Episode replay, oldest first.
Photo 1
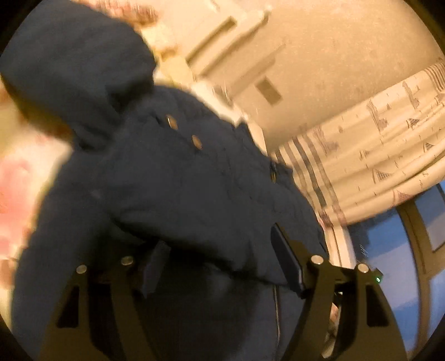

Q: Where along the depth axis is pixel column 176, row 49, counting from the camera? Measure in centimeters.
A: 69.5 cm.
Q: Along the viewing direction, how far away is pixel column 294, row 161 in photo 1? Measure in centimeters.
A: 84.8 cm.
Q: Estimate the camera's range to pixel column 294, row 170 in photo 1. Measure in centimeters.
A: 86.1 cm.
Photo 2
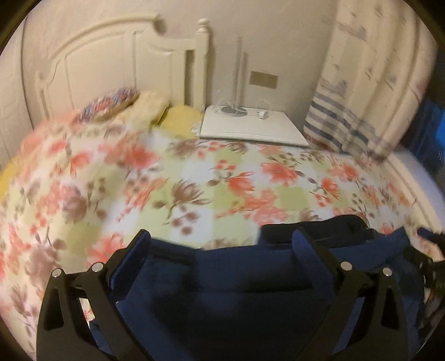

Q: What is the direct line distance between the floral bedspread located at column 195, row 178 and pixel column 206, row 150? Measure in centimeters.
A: 9.0 cm.
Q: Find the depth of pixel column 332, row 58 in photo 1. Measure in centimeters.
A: 64.5 cm.
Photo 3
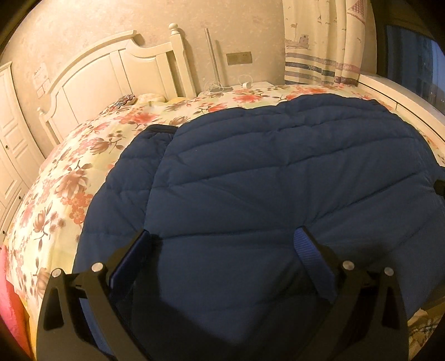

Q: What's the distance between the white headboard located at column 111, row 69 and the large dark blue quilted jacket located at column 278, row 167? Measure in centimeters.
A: 135.4 cm.
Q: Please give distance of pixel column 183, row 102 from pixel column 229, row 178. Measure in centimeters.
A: 44.7 cm.
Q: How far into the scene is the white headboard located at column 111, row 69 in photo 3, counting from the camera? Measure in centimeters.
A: 84.3 cm.
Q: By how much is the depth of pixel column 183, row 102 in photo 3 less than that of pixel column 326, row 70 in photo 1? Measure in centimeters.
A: 22.3 cm.
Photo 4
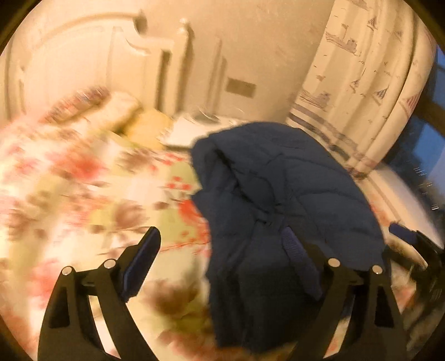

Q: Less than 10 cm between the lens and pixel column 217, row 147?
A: No.
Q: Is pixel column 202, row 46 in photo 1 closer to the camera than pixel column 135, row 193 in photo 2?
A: No.
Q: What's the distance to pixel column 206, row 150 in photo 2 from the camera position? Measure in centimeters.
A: 37.6 cm.
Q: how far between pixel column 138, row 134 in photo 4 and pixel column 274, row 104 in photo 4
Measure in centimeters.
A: 84.2 cm.
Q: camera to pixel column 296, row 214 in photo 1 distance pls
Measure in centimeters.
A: 29.3 cm.
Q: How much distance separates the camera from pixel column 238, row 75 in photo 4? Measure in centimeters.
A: 87.0 cm.
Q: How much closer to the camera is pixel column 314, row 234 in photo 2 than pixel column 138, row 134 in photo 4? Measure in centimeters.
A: 47.5 cm.
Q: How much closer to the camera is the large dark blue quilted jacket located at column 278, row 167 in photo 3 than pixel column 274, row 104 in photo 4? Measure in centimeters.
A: 86.8 cm.
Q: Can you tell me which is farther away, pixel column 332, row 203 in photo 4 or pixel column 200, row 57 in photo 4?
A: Pixel column 200, row 57 in photo 4.
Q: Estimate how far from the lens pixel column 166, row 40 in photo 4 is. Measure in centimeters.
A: 63.5 cm.
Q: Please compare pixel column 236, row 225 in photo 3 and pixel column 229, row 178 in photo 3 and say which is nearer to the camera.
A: Pixel column 236, row 225 in photo 3.
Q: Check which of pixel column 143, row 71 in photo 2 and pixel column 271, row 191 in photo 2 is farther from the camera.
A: Pixel column 143, row 71 in photo 2.
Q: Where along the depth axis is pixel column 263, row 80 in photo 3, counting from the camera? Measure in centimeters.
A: 108.7 cm.
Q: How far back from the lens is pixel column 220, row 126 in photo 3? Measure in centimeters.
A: 19.4 cm.
